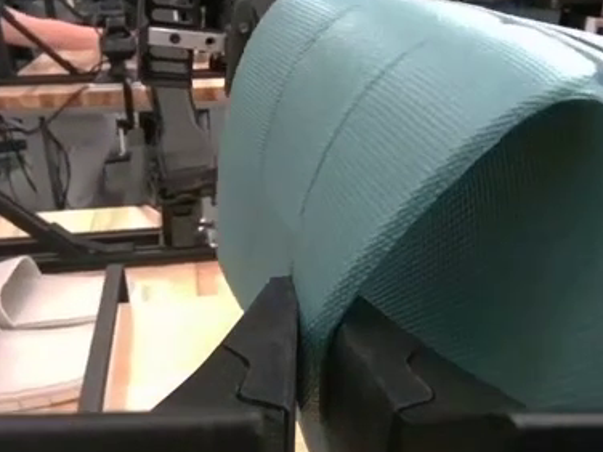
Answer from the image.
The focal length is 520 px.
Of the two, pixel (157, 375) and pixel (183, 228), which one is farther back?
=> pixel (183, 228)
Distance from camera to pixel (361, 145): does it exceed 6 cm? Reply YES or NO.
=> YES.
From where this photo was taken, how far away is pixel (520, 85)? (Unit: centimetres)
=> 8
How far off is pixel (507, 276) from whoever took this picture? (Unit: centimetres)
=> 14
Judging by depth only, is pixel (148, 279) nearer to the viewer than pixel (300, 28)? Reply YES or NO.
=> NO.
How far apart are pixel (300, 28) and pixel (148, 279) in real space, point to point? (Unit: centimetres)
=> 58
